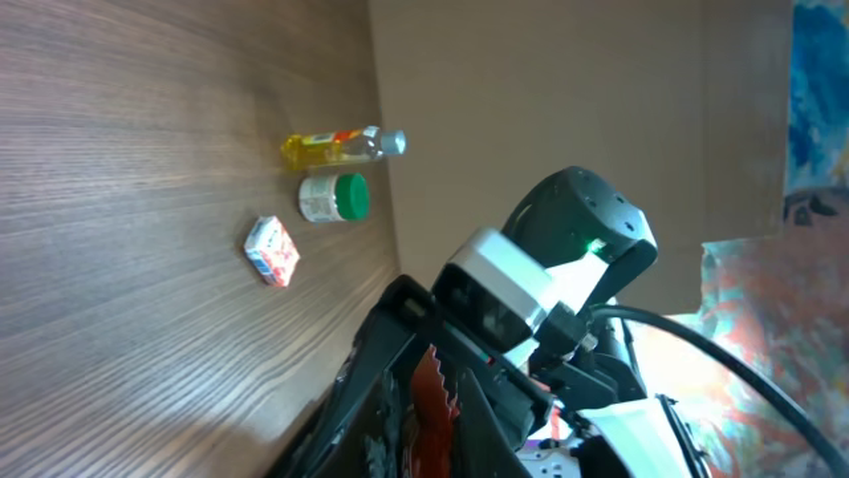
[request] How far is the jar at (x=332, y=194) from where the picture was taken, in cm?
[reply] 59.3 cm
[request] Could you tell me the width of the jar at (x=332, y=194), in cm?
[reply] 6.5 cm
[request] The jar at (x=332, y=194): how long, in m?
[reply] 0.097 m
